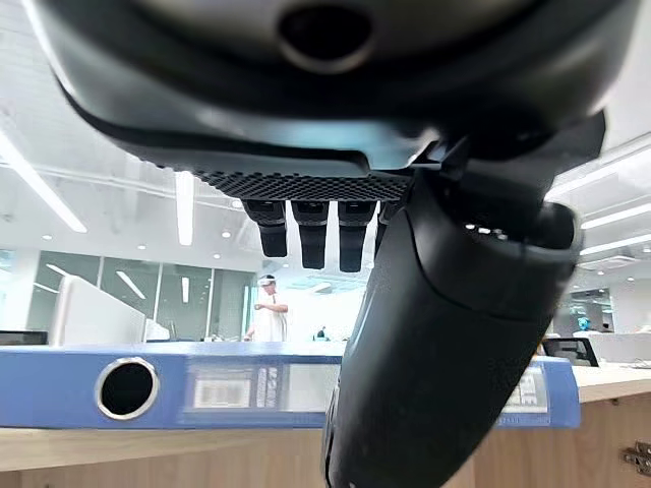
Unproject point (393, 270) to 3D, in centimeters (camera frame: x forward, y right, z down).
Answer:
(6.4, 1.1, 0.3)

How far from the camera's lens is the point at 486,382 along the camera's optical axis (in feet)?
0.209

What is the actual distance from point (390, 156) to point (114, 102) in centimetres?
5.0

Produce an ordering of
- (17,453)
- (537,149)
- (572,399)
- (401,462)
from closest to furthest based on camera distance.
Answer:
(537,149) < (401,462) < (17,453) < (572,399)

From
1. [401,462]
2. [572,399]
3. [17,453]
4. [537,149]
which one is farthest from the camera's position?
[572,399]

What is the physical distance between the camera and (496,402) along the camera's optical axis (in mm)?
65

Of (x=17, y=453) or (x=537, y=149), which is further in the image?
(x=17, y=453)

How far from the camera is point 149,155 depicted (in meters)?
0.062

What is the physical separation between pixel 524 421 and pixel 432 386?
0.192m

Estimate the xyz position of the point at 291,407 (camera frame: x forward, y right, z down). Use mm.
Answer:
(168, -26, 81)

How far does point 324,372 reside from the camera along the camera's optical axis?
174 mm

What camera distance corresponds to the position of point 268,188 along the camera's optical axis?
9.3 cm

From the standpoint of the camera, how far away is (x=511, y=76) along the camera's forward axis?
0.047 m

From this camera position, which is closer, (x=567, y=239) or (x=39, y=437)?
(x=567, y=239)

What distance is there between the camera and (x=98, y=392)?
16.1 cm

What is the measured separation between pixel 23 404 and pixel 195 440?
0.281ft

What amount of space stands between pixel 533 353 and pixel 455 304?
20 mm

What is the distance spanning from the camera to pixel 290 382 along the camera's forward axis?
17.1 cm

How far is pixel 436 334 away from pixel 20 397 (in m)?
0.209

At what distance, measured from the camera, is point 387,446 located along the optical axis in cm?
7.5

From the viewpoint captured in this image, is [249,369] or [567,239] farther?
[249,369]

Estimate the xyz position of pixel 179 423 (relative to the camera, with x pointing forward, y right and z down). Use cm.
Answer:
(16.0, -8.2, 8.5)

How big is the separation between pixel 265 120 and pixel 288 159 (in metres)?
0.011
